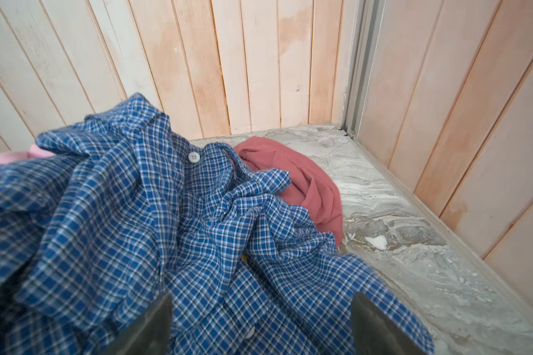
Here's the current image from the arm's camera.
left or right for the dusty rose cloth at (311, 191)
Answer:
right
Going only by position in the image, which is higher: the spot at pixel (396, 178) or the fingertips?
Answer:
the spot at pixel (396, 178)
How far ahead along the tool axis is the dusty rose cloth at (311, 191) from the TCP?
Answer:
150 millimeters
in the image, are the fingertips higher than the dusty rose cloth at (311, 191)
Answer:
no
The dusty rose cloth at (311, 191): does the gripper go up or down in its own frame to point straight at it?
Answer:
down
